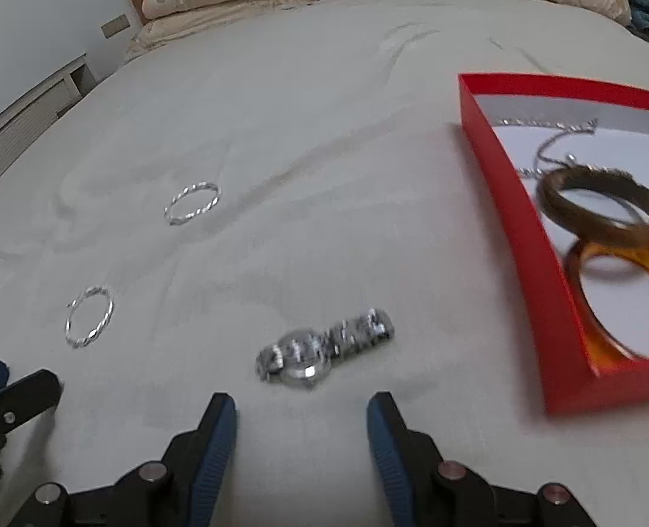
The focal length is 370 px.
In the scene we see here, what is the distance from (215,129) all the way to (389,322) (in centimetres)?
25.0

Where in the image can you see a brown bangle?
(605, 206)

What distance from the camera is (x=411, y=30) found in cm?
46.1

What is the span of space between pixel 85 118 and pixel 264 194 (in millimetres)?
638

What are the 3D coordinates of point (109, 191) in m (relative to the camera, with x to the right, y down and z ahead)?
(-0.185, -0.068, 0.277)

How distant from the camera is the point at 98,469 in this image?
0.11m

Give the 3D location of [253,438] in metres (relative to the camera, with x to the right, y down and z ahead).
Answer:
(-0.024, 0.060, 0.114)

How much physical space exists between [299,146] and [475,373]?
0.19 metres

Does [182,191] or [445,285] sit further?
[182,191]

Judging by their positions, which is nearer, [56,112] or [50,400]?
[50,400]

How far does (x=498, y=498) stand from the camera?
0.06m

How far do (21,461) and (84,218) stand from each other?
0.663 feet

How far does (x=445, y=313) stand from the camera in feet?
0.44

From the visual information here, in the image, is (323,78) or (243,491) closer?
(243,491)

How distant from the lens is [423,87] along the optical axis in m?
0.29

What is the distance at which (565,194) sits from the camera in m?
0.16

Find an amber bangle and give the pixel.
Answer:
(635, 304)

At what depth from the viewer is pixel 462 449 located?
9.8cm

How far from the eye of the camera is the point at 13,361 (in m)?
0.17
